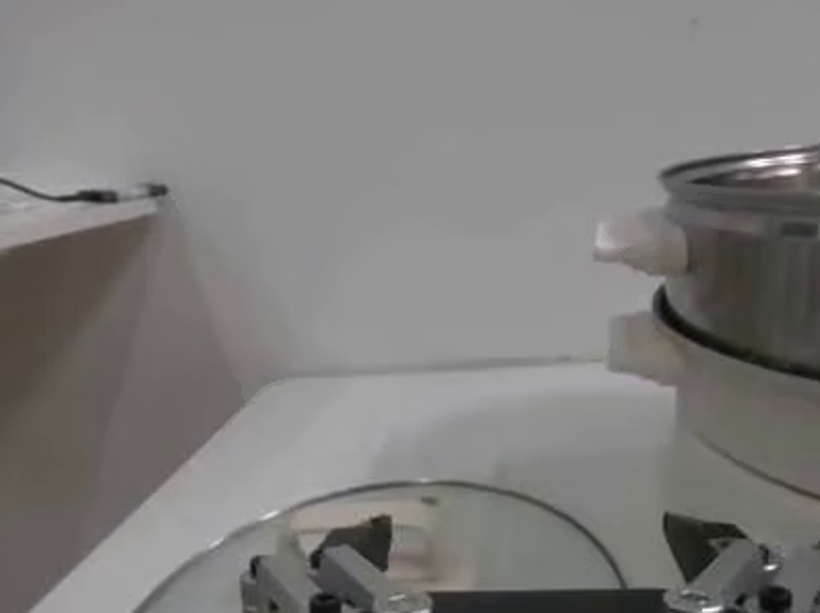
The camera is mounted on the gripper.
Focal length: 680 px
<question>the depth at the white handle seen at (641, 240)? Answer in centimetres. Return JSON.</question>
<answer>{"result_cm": 33.4}</answer>
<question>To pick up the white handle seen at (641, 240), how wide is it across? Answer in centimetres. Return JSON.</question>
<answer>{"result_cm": 4.5}</answer>
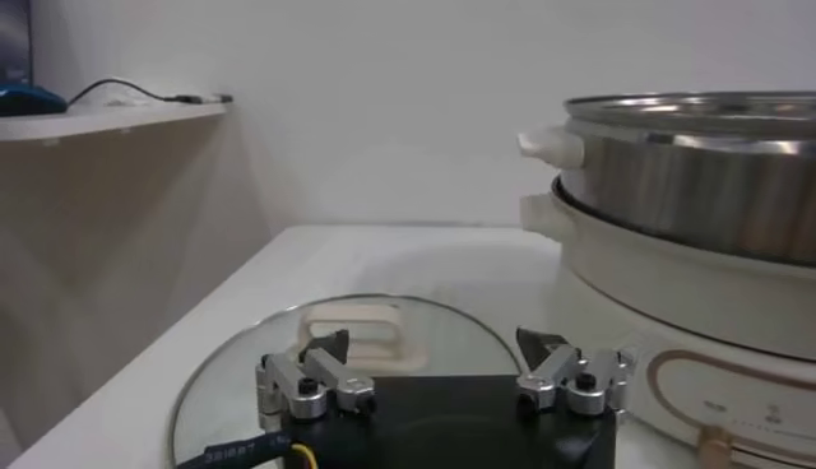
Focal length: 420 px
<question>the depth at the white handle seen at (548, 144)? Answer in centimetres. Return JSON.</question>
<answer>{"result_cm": 31.2}</answer>
